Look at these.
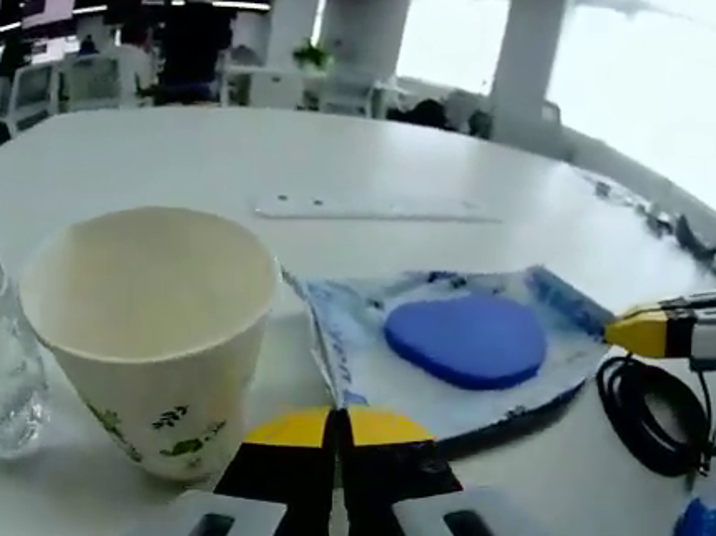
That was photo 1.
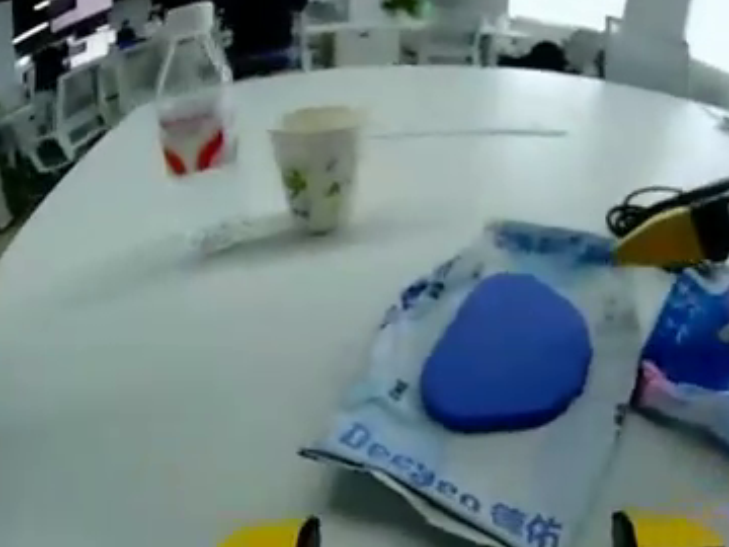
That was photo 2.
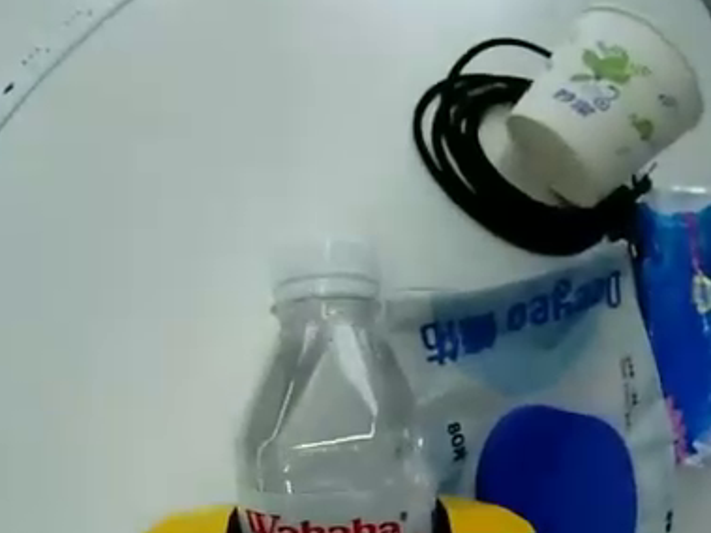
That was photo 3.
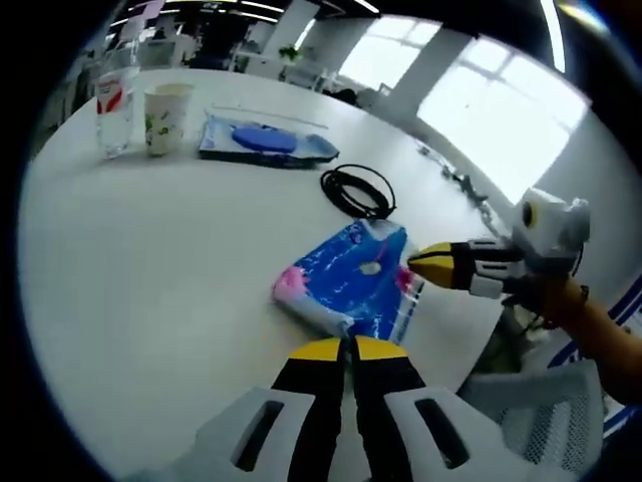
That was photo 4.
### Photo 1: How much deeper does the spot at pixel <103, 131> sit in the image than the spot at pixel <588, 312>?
approx. 9.2 inches

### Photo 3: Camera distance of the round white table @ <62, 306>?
approx. 5.3 inches

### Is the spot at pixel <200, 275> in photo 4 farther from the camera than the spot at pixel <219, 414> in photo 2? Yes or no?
no

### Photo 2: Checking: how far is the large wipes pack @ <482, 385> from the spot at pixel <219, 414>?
approx. 4.9 inches

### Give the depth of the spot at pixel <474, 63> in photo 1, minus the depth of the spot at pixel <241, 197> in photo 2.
98.5 inches

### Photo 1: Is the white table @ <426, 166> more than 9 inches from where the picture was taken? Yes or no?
yes

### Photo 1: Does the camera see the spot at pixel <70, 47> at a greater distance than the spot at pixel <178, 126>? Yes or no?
yes

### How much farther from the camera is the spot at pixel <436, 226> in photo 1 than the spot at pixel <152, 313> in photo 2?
3.5 inches

